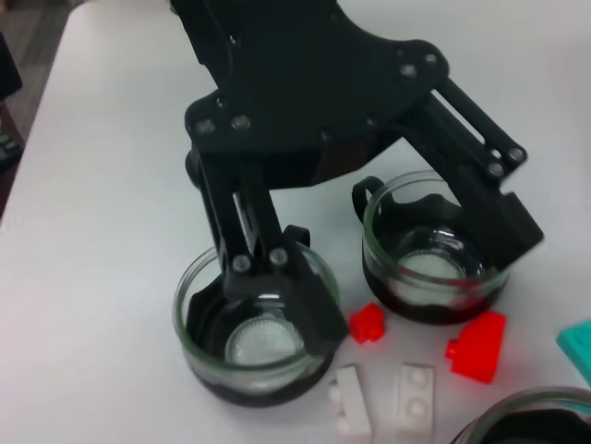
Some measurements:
Question: Starting at the small block located at 573,339 in the picture, which direction, left or right, leads horizontally to the red block located at 475,351?
a. left
b. right
Answer: a

Question: After a horizontal flip of the image, would the red block located at 475,351 sit on the left side of the small block located at 573,339?
a. no
b. yes
Answer: a

